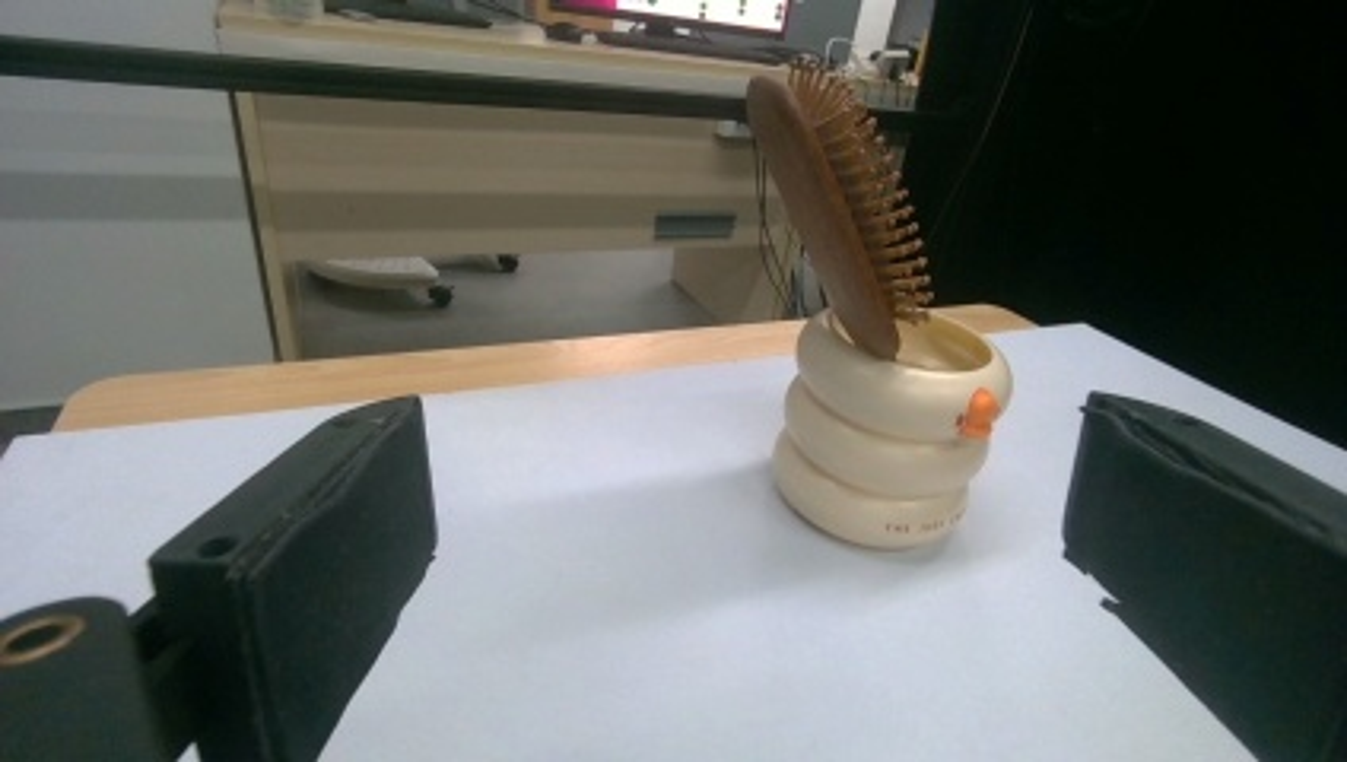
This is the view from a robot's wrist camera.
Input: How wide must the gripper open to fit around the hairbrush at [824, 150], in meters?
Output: Approx. 0.042 meters
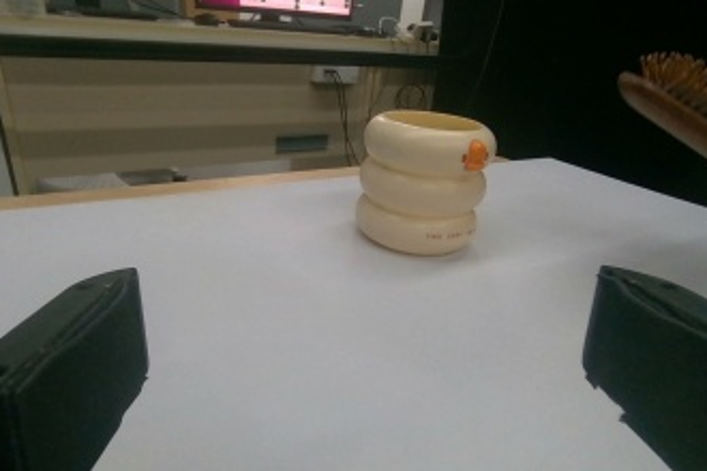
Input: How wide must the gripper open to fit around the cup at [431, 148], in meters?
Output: Approx. 0.098 meters
